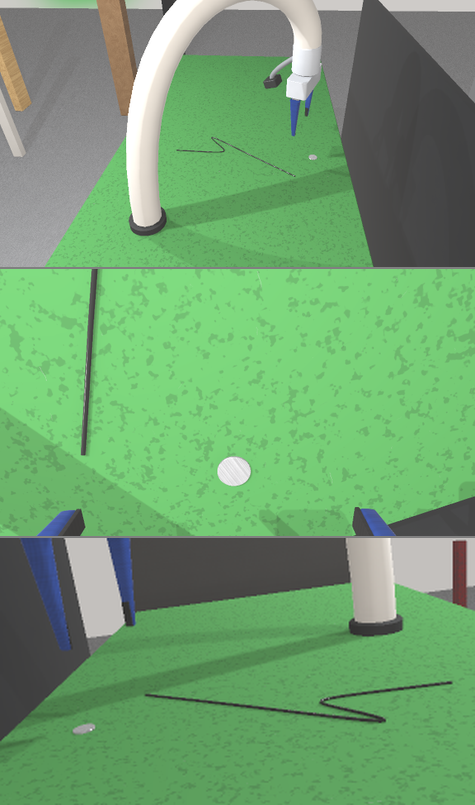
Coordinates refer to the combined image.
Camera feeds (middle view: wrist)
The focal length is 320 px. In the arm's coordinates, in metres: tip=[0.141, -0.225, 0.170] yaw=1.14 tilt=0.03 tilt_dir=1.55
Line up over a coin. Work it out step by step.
Coin: at (234, 470)
Spot straight below the gripper: (222, 414)
Gap right in the image ≈ 0.008 m
Gap up in the image ≈ -0.046 m
Image right, in the arm's axes = (cos(yaw), sin(yaw)) = (cos(1.14), sin(1.14)) = (0.418, 0.909)
Image up, in the arm's axes = (-sin(yaw), cos(yaw)) = (-0.909, 0.418)
Move = gap right · image right + gap up · image up = 0.008 · (0.418, 0.909) + (-0.046) · (-0.909, 0.418) = (0.045, -0.012) m
Goal = tip + move = (0.141, -0.225) + (0.045, -0.012) = (0.186, -0.237) m
Length of the move = √(0.045² + (-0.012)²) = 0.047 m
Lined up to begin with (within 0.02 m)? 0.047 ≥ 0.02, so no
